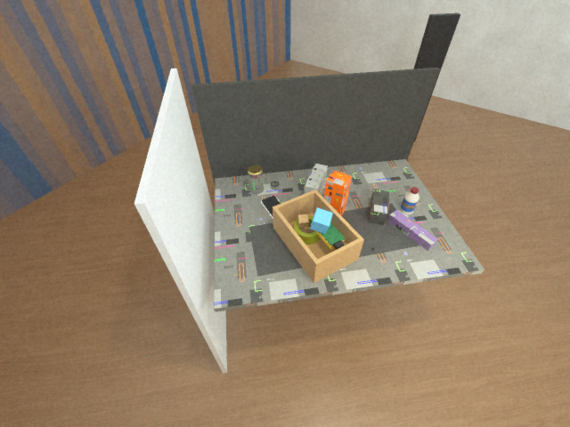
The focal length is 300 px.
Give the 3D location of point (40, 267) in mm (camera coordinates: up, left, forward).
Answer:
(-338, 1532, 1879)

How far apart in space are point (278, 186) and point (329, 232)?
1.298 ft

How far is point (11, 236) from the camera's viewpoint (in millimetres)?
2053

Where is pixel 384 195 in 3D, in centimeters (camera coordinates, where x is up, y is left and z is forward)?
(7.7, -41.8, 126.1)

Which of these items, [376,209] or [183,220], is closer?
[183,220]

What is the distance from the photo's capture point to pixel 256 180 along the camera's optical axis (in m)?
1.314

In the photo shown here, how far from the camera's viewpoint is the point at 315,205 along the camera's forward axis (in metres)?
1.243

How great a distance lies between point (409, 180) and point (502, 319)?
0.964 metres

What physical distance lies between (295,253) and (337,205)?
0.270 metres

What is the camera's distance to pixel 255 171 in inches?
51.22

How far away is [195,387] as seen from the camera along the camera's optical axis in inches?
55.69

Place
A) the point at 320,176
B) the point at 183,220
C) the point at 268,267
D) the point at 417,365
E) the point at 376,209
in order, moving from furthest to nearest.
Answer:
the point at 417,365 → the point at 320,176 → the point at 376,209 → the point at 268,267 → the point at 183,220

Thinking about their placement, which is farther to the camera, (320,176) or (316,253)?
(320,176)

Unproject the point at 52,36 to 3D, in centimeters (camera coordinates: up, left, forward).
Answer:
(116.3, 153.2, 197.2)

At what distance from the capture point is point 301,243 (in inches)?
40.56

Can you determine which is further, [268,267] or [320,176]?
[320,176]

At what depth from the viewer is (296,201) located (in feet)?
3.875

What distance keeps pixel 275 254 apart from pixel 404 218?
544 millimetres

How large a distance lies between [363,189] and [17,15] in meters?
2.280

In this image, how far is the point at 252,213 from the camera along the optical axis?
1.294 metres

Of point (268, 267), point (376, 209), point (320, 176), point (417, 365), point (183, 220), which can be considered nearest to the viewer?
point (183, 220)

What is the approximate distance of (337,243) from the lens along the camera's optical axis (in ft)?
3.475

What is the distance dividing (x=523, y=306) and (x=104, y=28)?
3301 millimetres
